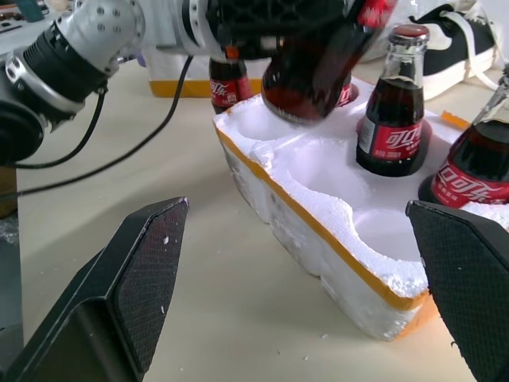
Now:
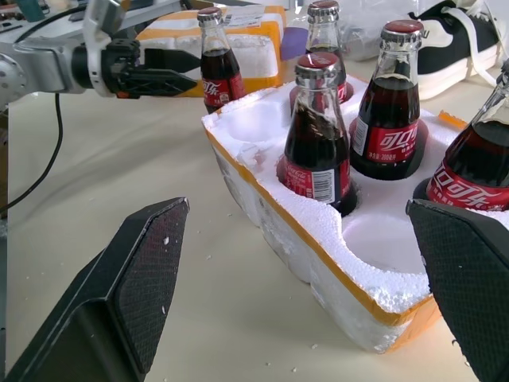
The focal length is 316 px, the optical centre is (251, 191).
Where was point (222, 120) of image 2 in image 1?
[232, 119]
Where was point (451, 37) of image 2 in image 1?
[450, 40]
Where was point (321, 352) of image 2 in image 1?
[332, 341]
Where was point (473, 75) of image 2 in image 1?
[471, 76]
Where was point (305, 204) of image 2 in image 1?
[317, 199]
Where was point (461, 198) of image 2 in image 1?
[465, 193]
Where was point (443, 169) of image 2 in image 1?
[447, 166]
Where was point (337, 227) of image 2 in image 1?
[349, 219]
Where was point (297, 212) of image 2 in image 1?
[311, 206]
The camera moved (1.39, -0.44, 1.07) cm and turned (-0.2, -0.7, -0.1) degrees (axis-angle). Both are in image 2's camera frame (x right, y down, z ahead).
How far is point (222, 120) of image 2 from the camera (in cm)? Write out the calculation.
Same point in image 1: (232, 119)
Lens distortion: small
Without the rotation = (232, 119) rotated by (0.2, 0.7, 0.1) degrees = (236, 118)
Parallax in x = 236 - 222 = 14 px
Pixels from centre = 236 - 251 = -15 px
Depth = (focal length * move right - pixels from centre * move ahead) / parallax = (316 * 1.39 - (-15) * 1.07) / 14 = (439.24 - (-16.05)) / 14 = 455.29 / 14 = 32.5 cm
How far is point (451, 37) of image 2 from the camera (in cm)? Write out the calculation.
Same point in image 1: (450, 40)
Lens distortion: small
Without the rotation = (450, 40) rotated by (0.2, 0.7, 0.1) degrees = (456, 38)
Parallax in x = 456 - 451 = 5 px, too small to triangulate
Depth by eye ~ 44.5 cm
